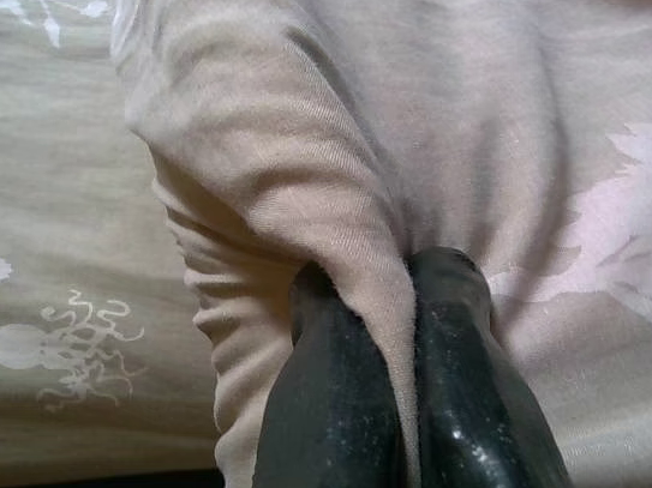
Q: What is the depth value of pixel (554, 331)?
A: about 9.4 cm
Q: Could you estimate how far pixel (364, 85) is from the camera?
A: about 10.8 cm
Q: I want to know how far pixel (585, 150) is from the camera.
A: about 11.5 cm
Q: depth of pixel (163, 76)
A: about 10.5 cm
